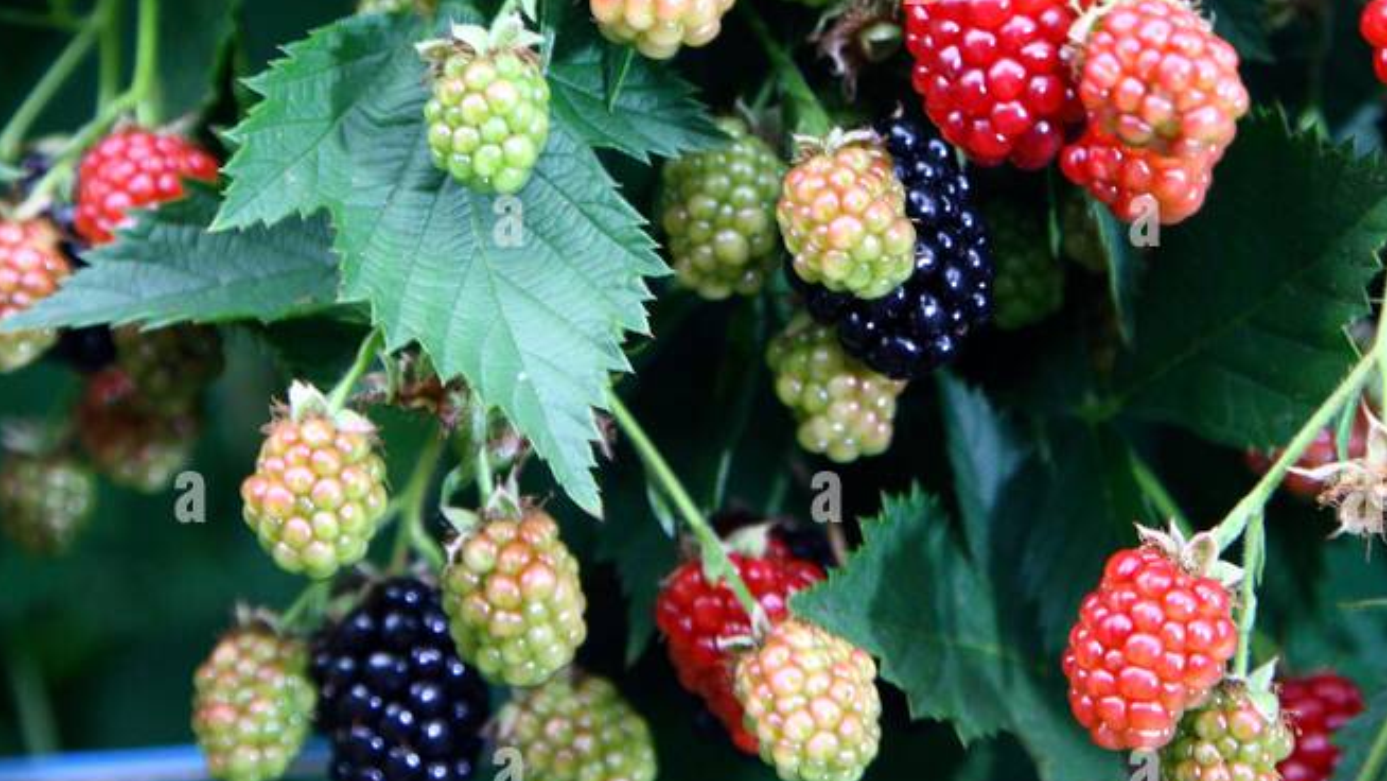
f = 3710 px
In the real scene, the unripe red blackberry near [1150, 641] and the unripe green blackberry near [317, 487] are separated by 3.2 in, point to point.
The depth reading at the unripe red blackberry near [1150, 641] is 13.3 in.
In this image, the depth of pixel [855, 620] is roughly 14.4 in.
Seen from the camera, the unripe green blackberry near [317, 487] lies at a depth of 13.9 in.
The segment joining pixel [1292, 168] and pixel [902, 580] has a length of 2.3 in.
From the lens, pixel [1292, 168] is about 14.3 in away.
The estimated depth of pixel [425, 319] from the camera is 13.6 in.
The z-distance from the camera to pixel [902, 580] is 14.7 in.
